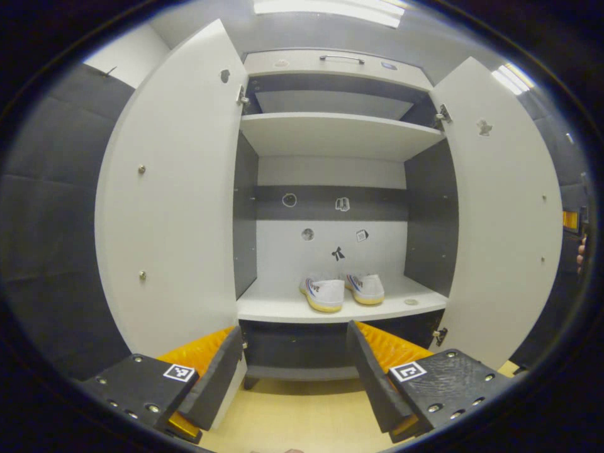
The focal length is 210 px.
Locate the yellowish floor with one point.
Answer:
(301, 421)

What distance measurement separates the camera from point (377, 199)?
607 millimetres

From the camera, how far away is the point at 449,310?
327mm

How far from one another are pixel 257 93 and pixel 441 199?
59.0cm

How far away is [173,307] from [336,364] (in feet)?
1.601

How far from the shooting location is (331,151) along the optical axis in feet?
1.819

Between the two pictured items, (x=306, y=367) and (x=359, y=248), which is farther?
(x=359, y=248)

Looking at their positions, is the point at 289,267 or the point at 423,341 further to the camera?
the point at 289,267

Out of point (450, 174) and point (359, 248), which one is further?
point (359, 248)

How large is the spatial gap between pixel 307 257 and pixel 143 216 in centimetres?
51.6

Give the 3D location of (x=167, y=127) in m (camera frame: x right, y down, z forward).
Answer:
(-0.140, -0.119, 0.150)

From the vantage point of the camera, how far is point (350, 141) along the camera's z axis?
0.470 m

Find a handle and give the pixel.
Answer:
(341, 59)

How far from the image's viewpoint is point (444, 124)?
1.100ft

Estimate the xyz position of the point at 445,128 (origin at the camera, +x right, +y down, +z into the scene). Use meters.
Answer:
(0.352, -0.271, 0.336)

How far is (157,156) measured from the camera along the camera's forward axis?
14.9 cm

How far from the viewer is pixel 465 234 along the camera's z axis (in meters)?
0.326

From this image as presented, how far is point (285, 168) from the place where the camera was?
609 millimetres

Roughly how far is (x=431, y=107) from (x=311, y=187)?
0.465m
